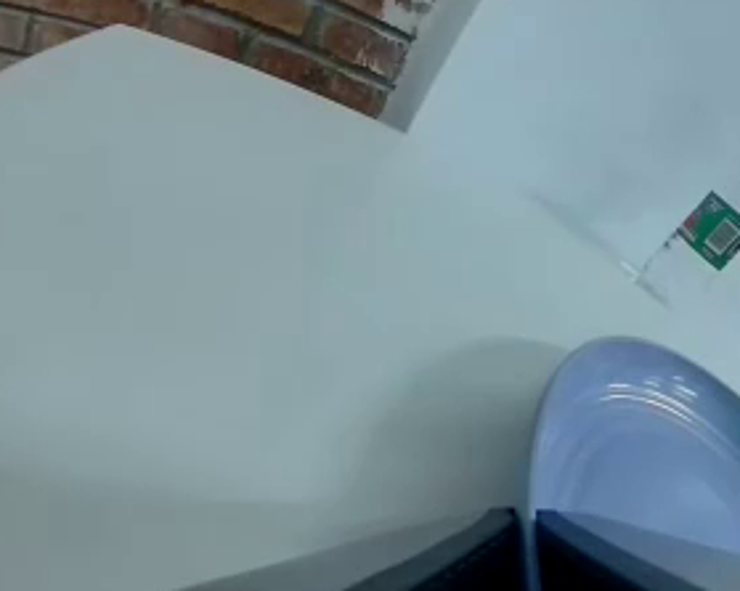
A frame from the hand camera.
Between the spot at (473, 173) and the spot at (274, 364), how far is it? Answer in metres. about 0.282 metres
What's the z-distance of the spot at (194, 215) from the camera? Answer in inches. about 6.9 inches
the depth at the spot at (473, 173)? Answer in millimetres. about 353 millimetres
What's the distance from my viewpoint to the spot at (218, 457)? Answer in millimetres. about 109 millimetres
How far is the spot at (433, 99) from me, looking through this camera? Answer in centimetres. about 33.3 centimetres
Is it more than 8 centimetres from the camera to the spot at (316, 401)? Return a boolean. true
